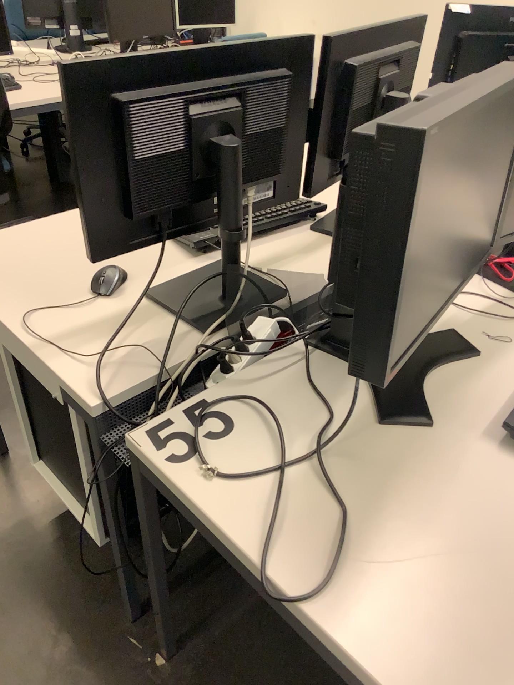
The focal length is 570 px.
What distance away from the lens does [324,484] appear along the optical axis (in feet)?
2.86

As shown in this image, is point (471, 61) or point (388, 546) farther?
point (471, 61)

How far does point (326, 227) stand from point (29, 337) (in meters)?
0.87

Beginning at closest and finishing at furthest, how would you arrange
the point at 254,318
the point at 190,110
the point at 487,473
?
the point at 487,473
the point at 190,110
the point at 254,318

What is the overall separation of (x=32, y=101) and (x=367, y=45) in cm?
194

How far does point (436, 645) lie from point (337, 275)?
48 cm

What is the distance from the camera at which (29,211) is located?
10.8 feet

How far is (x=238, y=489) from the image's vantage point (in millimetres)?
857

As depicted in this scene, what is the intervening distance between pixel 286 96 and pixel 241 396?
64 centimetres

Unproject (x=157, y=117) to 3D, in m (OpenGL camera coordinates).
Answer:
(-0.17, 0.39, -1.01)

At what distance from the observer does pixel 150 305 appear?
127 cm

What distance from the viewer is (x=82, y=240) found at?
1.13 m

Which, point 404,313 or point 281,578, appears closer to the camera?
point 281,578

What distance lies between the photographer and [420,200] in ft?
5.06

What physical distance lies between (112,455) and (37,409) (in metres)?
0.48

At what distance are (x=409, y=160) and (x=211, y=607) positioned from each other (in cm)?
125

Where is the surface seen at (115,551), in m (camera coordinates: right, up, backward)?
(-0.33, -0.50, -1.32)

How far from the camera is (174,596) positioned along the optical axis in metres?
1.47

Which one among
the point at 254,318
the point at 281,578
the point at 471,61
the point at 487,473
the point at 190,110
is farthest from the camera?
the point at 471,61

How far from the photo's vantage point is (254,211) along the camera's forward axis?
1570 millimetres

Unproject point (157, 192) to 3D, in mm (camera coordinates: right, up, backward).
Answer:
(-189, 275, -1097)

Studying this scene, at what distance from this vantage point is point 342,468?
2.95ft

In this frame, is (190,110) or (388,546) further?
(190,110)
